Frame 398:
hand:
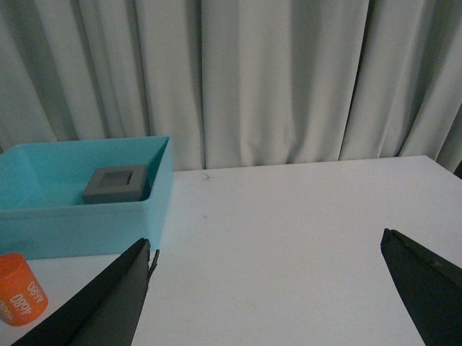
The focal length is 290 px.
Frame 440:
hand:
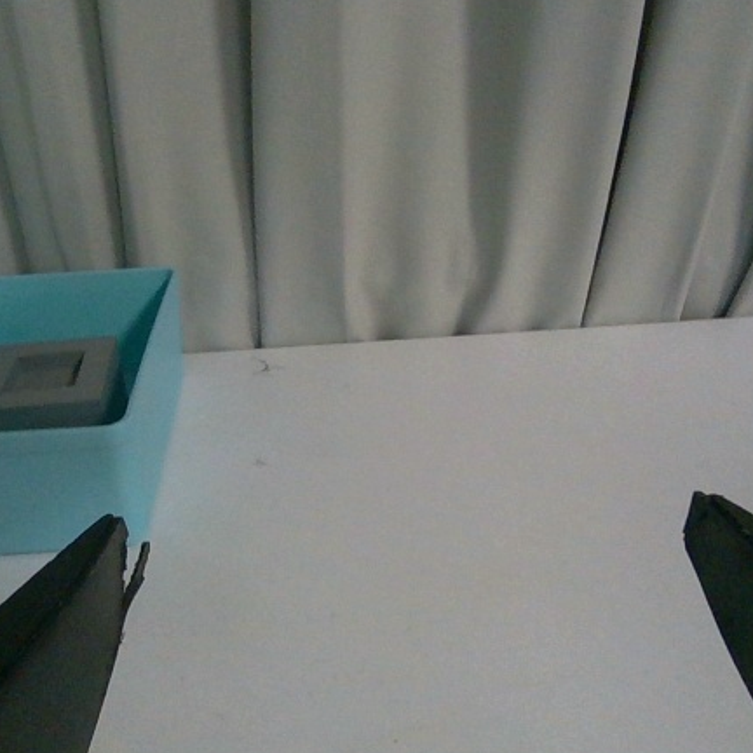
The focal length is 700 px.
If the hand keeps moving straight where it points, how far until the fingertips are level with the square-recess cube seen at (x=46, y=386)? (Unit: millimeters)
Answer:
328
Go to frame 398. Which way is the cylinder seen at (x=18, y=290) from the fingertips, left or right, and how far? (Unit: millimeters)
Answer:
257 left
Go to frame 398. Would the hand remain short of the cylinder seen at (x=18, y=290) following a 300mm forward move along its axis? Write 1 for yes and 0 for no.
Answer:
0
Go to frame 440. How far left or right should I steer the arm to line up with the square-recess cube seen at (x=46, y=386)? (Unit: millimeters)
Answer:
199 left
